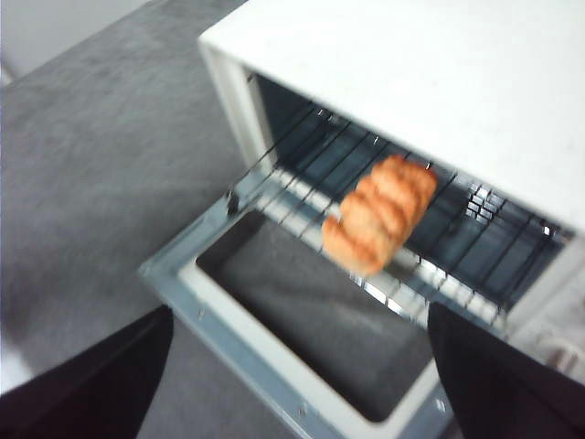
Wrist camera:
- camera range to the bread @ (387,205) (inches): 12.2
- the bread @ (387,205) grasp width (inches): 2.1
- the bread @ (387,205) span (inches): 4.1
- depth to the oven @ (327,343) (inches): 15.1
